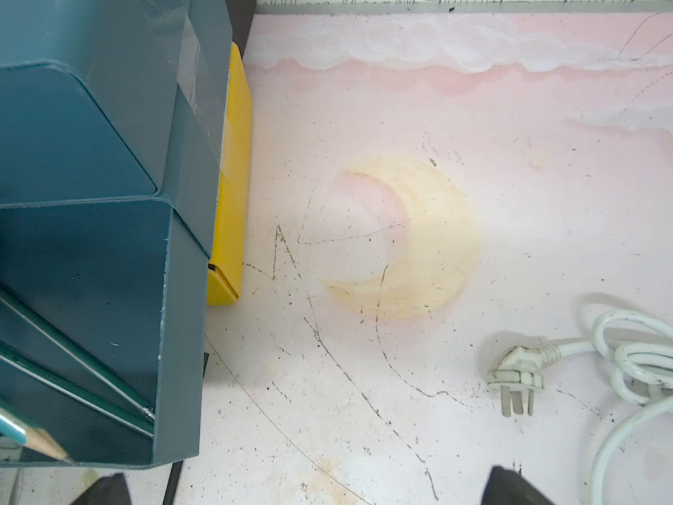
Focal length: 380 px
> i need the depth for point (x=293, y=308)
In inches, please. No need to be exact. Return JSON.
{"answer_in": 13}
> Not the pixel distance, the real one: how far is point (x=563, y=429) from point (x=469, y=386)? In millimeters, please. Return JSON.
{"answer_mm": 66}
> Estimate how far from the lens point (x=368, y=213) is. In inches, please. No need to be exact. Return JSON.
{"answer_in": 14}
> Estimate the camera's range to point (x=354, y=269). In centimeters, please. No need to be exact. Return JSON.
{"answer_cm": 33}
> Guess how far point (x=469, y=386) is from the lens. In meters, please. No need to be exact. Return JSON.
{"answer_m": 0.29}
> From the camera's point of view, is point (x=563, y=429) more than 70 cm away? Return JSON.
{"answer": false}
